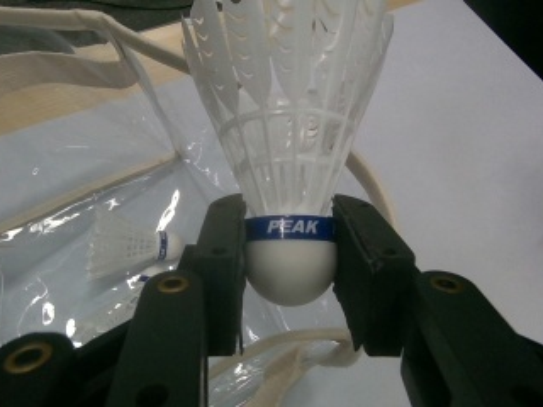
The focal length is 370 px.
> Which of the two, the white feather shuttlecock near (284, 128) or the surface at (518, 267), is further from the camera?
the surface at (518, 267)
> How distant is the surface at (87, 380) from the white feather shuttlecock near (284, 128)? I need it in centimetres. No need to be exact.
7 cm
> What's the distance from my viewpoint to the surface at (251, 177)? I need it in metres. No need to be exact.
0.09 m
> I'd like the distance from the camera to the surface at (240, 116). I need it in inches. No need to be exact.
4 in
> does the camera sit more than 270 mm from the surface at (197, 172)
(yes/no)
yes
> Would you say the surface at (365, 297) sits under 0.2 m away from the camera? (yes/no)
yes
